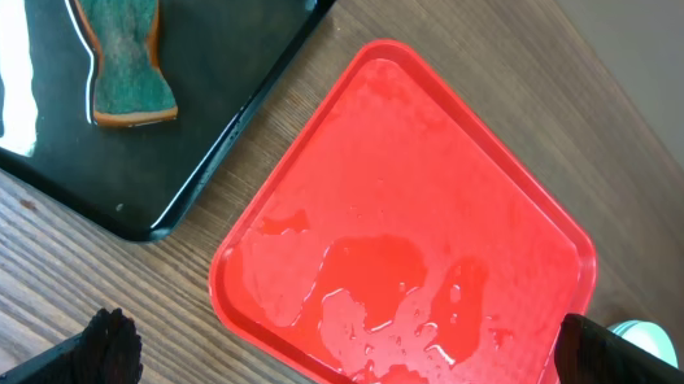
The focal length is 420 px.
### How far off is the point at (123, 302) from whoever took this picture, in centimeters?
It's about 30.0cm away.

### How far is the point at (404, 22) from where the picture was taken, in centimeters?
Roughly 42.3cm.

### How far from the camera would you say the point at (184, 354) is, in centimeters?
31.5cm or so.

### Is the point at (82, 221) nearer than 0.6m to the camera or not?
Yes.

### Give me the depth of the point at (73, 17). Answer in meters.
Around 0.292m.

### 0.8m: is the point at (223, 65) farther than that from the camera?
No.

